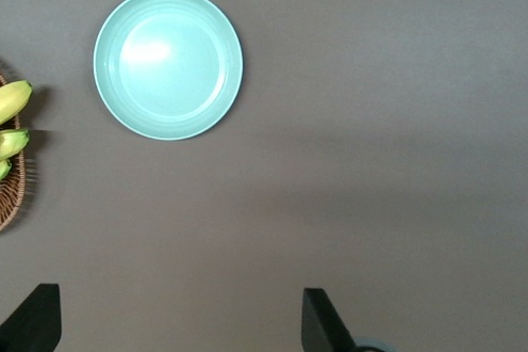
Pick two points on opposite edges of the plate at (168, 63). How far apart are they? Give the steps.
True span ≈ 19.9 cm
Opposite edges: (93, 64), (243, 64)
Span in pixels = 243 - 93 = 150 px
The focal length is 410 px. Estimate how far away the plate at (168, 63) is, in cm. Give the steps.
Distance from the camera = focal length · true span / span in pixels = 410 · 19.9 / 150 = 54.4 cm
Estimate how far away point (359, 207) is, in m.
0.61
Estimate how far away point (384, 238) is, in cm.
61.7
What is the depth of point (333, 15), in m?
0.56
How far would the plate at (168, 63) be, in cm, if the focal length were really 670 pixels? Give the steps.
Distance from the camera = focal length · true span / span in pixels = 670 · 19.9 / 150 = 88.9 cm
